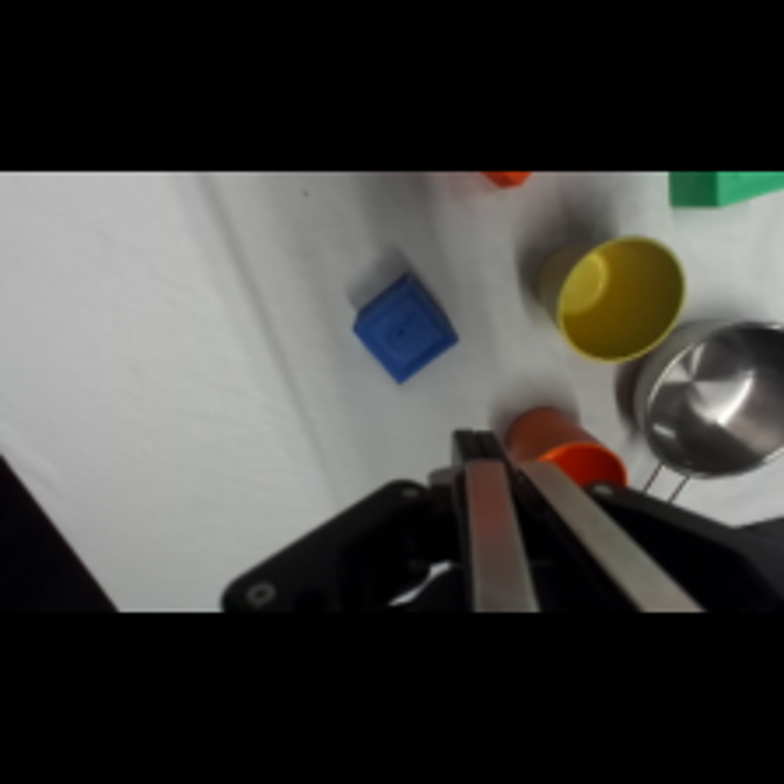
Operator: If a plate must go to the right of both the yellow cup and the blue cube seen at (404, 327) in the image, which one must it go beside, the yellow cup or the blue cube seen at (404, 327)?
A) the yellow cup
B) the blue cube
Robot: A) the yellow cup
Operator: Would it be a mistake to describe the yellow cup as being to the right of the blue cube seen at (404, 327) in this photo?
A) no
B) yes
Robot: A) no
